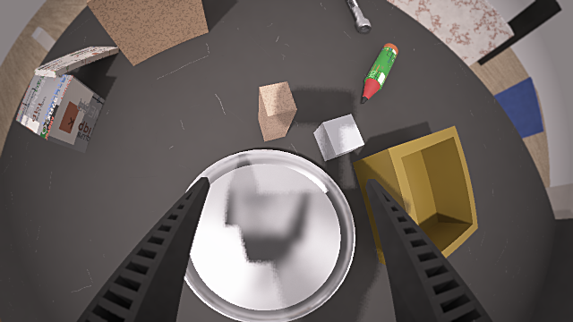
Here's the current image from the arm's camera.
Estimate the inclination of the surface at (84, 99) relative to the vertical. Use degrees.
0
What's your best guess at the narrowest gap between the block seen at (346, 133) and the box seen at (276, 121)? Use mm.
25
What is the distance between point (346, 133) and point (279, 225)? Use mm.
88
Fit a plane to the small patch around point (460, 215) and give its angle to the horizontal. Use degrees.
90
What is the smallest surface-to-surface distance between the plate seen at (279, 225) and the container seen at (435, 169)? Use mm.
20
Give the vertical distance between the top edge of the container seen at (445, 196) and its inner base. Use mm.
47
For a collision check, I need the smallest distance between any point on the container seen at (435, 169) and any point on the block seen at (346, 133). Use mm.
10
